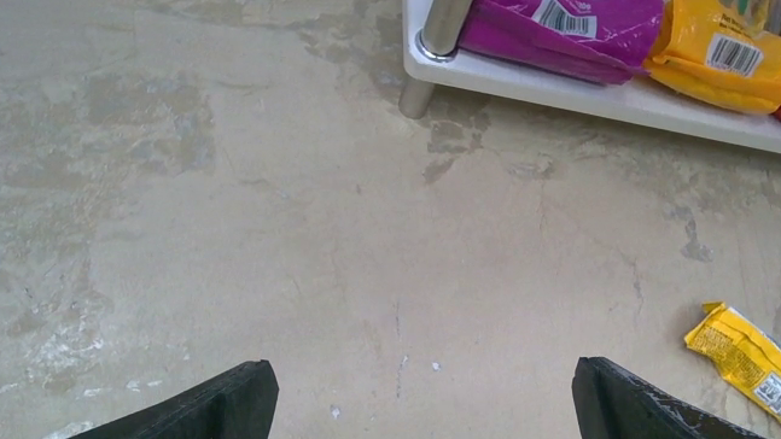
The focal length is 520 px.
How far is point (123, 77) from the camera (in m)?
0.344
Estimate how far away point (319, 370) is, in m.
0.318
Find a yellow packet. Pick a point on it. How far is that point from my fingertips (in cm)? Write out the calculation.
Where the fingertips would meet: pixel (425, 370), depth ≈ 14.8 cm
Yellow packet: pixel (759, 368), depth ≈ 40.6 cm
Forward = object depth - fingertip depth = 40.6 - 14.8 = 25.8 cm
Right of the fingertips ≈ 25.0 cm
Down from the fingertips ≈ 4.3 cm
Distance = √(forward² + right² + down²) = √(25.8² + 25.0² + 4.3²) = 36.2 cm
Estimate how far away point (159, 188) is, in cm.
32.5
